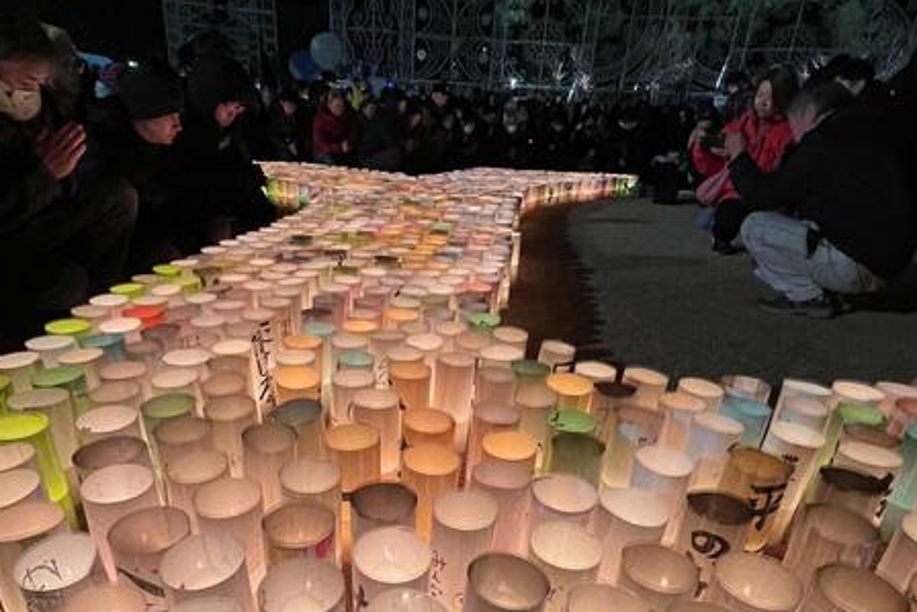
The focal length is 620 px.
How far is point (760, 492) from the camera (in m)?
1.345
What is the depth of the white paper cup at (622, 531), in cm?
118.5
